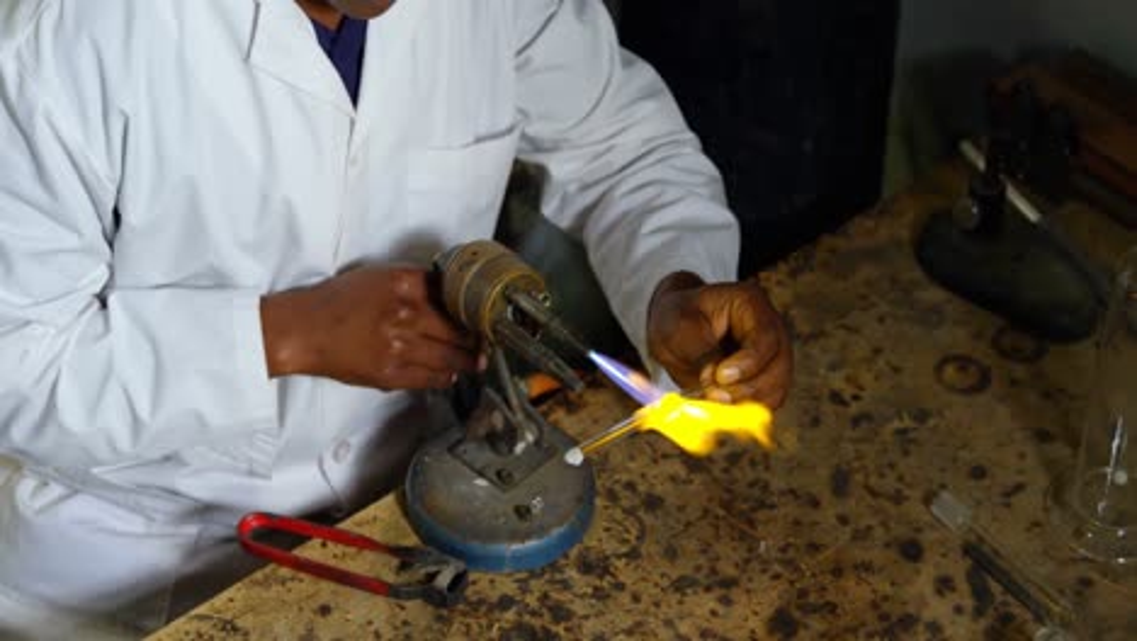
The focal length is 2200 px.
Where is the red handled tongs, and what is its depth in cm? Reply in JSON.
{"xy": [411, 562], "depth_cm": 152.1}
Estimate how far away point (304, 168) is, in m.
1.58
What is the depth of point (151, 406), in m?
1.54
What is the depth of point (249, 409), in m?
1.57
